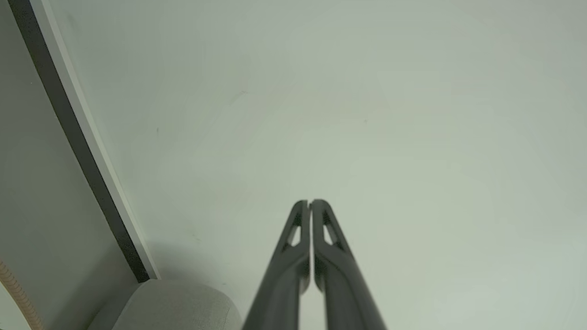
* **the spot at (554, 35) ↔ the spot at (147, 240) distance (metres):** 0.978
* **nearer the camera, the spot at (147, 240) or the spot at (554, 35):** spot at (554, 35)
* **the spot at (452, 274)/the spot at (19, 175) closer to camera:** spot at (19, 175)
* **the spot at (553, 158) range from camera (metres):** 0.558
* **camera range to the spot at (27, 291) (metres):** 0.491
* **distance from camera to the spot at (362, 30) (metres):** 0.473
